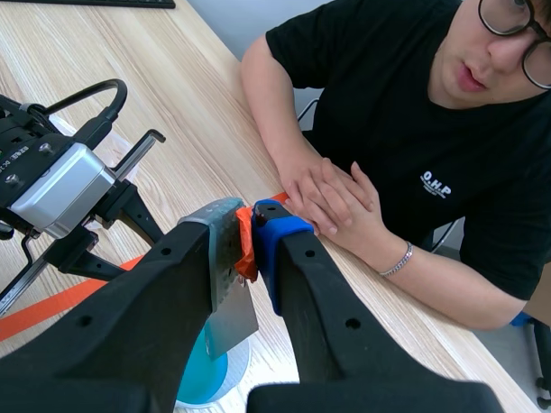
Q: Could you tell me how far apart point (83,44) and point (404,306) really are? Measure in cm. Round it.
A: 67 centimeters
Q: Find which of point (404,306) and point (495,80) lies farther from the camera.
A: Point (404,306)
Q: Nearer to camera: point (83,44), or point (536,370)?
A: Point (83,44)
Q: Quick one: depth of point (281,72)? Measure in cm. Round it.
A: 64 centimeters
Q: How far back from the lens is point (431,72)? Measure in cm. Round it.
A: 52 centimeters
